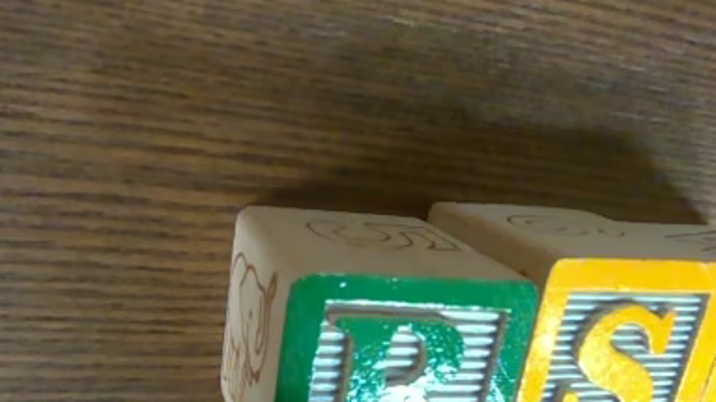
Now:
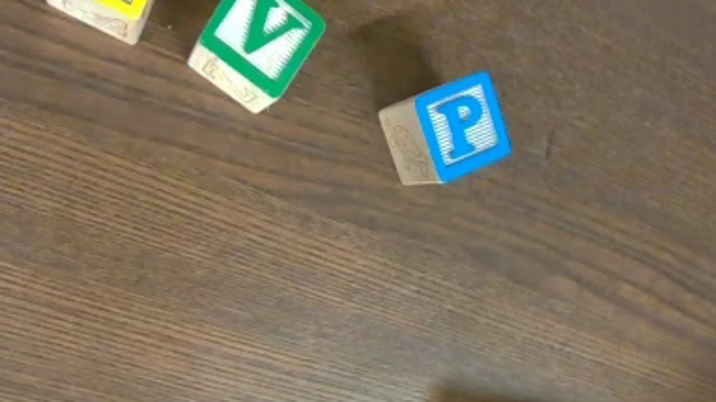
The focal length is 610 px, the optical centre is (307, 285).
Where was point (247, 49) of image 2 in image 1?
out of view
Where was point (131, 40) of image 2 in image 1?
out of view
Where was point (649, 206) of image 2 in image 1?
out of view
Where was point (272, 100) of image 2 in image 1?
out of view
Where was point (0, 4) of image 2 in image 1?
out of view
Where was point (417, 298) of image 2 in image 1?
out of view
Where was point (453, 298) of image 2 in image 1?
out of view
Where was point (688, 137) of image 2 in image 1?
out of view
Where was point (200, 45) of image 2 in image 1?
out of view
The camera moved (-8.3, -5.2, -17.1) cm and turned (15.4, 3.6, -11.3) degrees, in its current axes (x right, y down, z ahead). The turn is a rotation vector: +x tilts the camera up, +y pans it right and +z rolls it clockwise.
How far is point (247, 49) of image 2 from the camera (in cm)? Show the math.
Match in image 1: out of view, so can't triangulate
Estimated depth ≈ 18.3 cm
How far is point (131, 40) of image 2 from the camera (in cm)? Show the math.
Match in image 1: out of view, so can't triangulate
Estimated depth ≈ 19.7 cm
